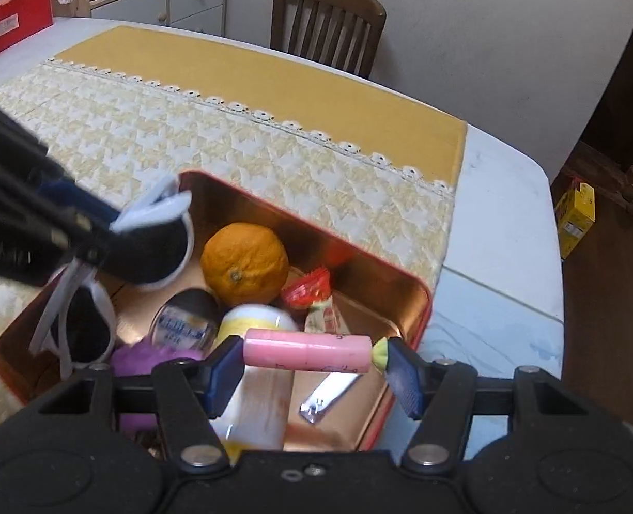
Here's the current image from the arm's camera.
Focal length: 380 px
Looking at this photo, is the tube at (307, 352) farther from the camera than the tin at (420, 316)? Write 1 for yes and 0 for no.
0
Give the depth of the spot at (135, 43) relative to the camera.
Judging by eye, the spot at (135, 43) is 532 mm from the camera.
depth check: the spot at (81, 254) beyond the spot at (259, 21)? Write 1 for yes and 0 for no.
0
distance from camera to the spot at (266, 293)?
Seen from the camera, the spot at (266, 293) lies at a depth of 221 mm.
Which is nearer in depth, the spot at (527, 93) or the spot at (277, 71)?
Looking at the spot at (527, 93) and the spot at (277, 71), what sits nearer the lens is the spot at (277, 71).
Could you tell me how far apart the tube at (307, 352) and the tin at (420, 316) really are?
The estimated distance from the tin at (420, 316) to the tube at (307, 352) is 91 mm.
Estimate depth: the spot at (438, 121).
In camera coordinates, the spot at (438, 121) has a depth of 468 mm.
